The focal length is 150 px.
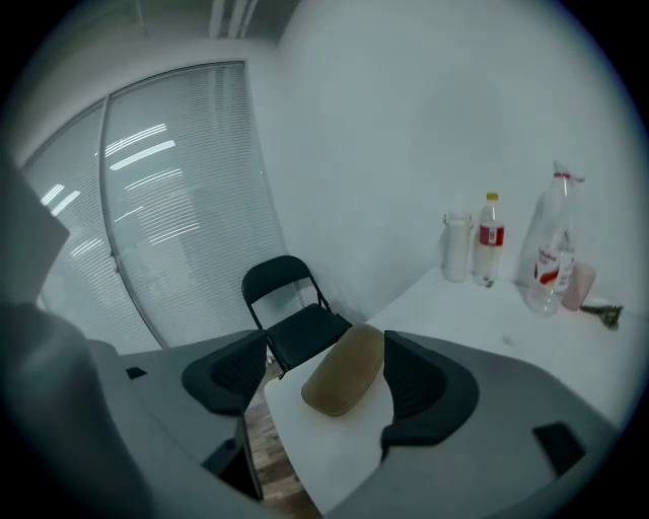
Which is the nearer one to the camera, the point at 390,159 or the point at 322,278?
the point at 390,159

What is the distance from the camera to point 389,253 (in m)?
0.592

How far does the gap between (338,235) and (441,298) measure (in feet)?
1.719

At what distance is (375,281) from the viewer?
2.258 ft

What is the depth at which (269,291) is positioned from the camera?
2.965 ft

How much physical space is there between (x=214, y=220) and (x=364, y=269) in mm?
901

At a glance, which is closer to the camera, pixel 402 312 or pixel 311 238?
pixel 402 312

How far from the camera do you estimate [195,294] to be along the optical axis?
2.570ft

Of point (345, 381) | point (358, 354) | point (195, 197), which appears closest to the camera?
point (345, 381)

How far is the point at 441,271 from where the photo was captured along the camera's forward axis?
436mm

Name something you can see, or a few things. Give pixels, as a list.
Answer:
- glasses case (345, 371)

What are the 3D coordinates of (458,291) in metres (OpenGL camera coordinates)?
(0.370, -0.094, -0.336)

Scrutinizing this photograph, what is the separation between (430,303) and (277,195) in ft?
3.258

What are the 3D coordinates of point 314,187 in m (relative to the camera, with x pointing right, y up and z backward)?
(-0.047, 0.353, -0.729)

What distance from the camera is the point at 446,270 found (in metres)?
0.394

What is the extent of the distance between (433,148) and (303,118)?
62.2 centimetres

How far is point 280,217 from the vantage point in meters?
1.006

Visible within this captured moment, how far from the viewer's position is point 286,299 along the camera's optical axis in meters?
1.111
